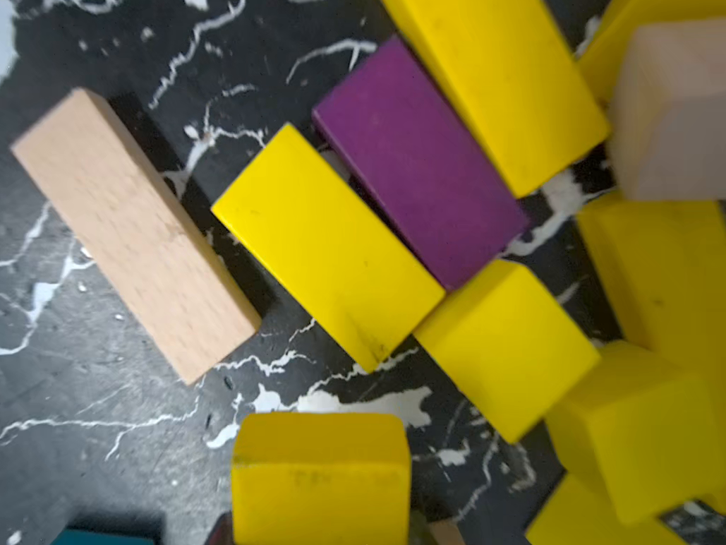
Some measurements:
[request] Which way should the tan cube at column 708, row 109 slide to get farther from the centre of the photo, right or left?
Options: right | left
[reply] right
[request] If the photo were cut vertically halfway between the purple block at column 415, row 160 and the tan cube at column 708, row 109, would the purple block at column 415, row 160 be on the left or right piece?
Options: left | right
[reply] left
